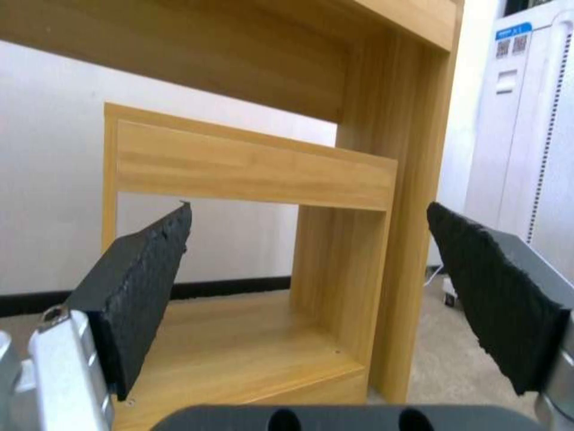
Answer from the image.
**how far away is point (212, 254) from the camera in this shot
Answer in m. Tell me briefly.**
Seen from the camera, point (212, 254) lies at a depth of 1.124 meters.

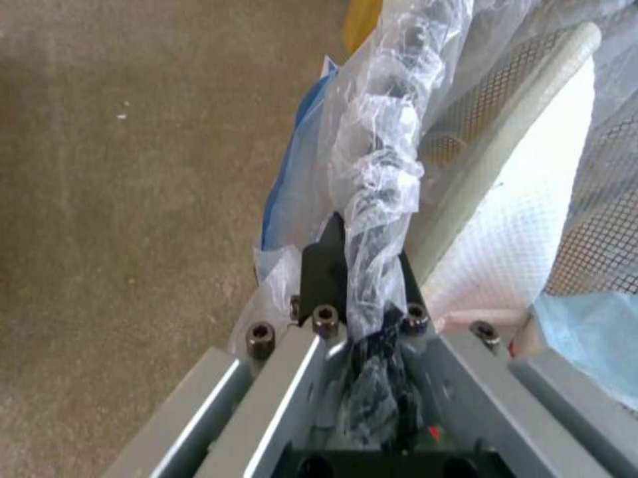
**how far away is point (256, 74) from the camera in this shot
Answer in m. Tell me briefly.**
Seen from the camera, point (256, 74) lies at a depth of 0.647 meters.

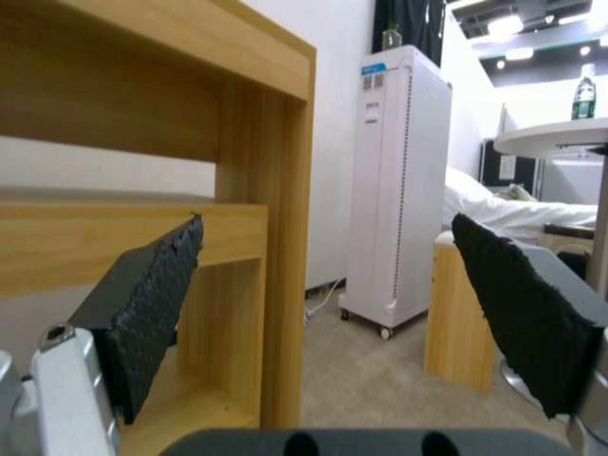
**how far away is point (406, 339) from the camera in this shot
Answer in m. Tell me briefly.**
Seen from the camera, point (406, 339) lies at a depth of 1.500 meters.

